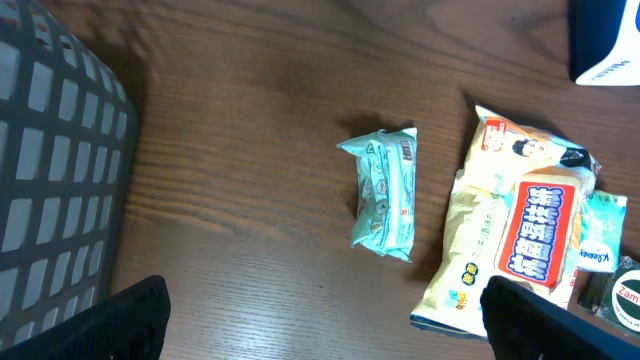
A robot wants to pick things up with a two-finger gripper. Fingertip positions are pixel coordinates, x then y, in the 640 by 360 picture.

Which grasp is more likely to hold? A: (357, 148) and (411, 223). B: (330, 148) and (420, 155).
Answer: B

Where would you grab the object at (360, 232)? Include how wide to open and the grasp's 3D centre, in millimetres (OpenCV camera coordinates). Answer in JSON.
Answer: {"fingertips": [[347, 188], [419, 194]], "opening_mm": 70, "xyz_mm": [58, 10, 309]}

